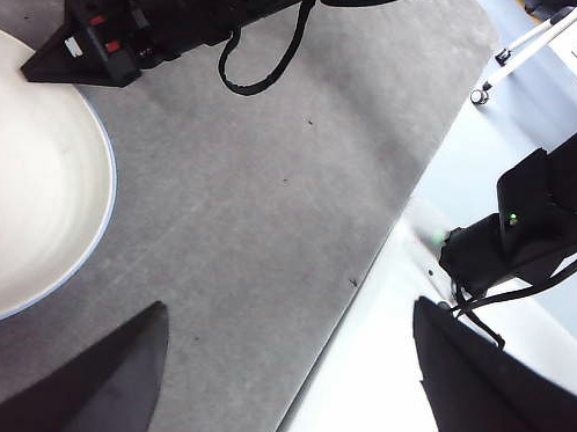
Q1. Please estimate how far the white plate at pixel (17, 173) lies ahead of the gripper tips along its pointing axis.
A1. 204 millimeters in the pointing direction.

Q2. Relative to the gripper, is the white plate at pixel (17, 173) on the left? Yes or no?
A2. yes

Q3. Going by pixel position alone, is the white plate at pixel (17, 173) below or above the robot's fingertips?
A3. In the frame, the white plate at pixel (17, 173) is above the robot's fingertips.

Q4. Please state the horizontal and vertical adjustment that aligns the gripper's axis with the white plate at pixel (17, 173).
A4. Shift 171 millimeters left and 35 millimeters down.

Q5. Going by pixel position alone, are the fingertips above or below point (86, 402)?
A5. The fingertips appear above point (86, 402) in the image.

